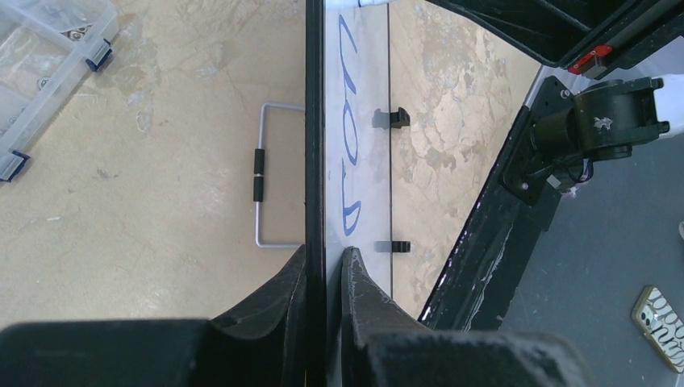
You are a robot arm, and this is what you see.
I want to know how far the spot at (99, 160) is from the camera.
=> 310 millimeters.
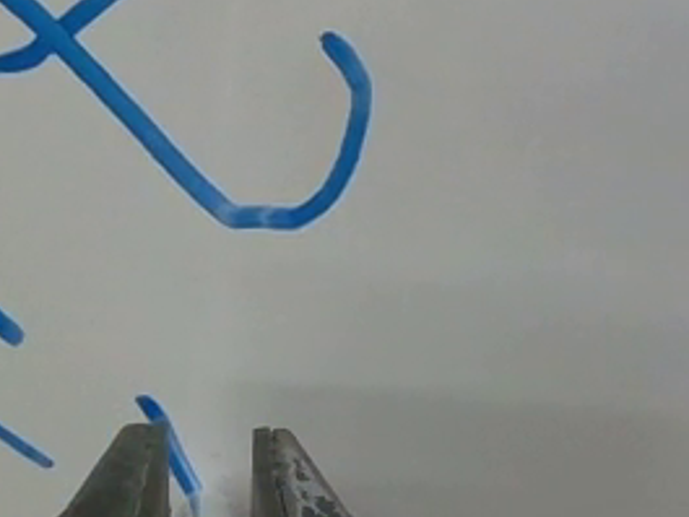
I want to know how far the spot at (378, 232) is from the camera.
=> 168 millimeters.
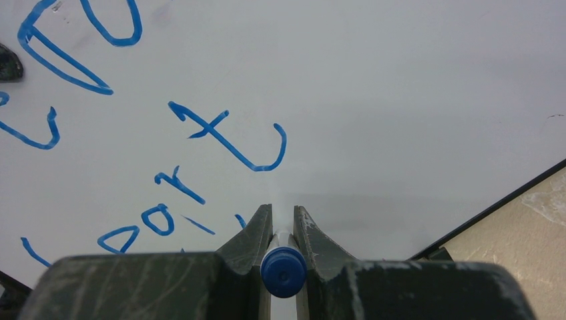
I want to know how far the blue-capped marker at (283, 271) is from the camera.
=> 78 millimeters.
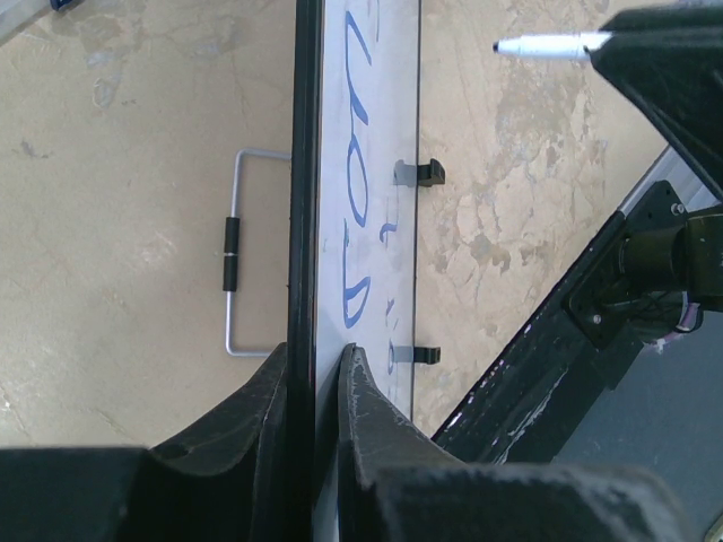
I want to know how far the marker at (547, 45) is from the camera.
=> 188 millimeters.
